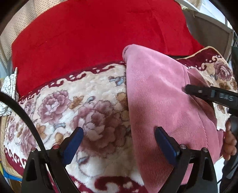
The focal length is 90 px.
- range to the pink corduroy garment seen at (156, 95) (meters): 0.128
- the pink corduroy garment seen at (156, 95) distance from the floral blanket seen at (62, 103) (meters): 0.260
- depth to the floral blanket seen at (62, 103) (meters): 0.246
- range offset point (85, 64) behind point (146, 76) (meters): 0.217
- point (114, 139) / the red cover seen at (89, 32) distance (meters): 0.449
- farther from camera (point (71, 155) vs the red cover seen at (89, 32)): red cover seen at (89, 32)
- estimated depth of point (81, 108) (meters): 0.223
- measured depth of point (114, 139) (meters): 0.162
